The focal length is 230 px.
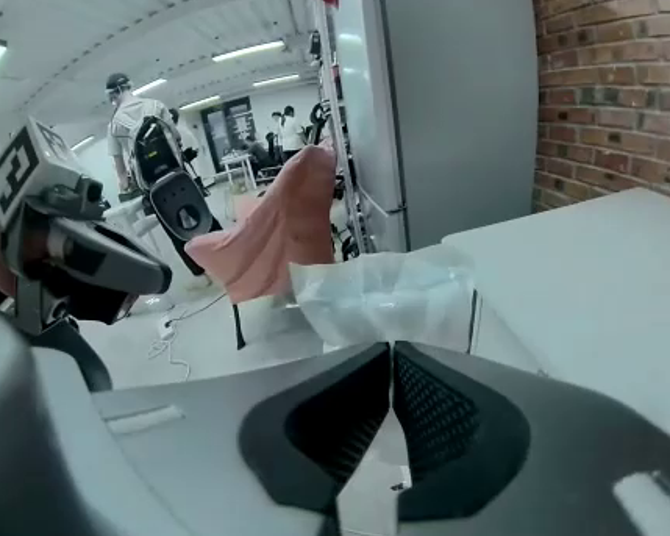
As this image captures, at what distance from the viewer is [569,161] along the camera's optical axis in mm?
442

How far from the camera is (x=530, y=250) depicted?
0.766 feet

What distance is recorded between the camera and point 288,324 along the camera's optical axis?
1.35 metres

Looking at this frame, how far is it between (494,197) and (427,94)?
381mm

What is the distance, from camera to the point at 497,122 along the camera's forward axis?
1.526ft

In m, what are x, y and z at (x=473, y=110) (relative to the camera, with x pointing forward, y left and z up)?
(0.448, -0.343, 0.405)

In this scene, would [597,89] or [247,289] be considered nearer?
[597,89]

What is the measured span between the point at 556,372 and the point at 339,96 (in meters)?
1.13

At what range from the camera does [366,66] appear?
1.369 feet

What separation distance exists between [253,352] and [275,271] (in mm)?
489

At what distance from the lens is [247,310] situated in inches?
60.17

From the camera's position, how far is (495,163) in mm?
529

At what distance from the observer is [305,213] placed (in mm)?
939

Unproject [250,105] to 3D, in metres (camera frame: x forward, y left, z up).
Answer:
(3.482, 1.578, 2.652)

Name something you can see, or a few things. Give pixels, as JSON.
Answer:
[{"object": "wad", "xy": [380, 291]}]

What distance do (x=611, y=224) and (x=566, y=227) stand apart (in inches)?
3.70

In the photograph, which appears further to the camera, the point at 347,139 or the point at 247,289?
the point at 247,289

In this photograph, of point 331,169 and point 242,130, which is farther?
point 242,130
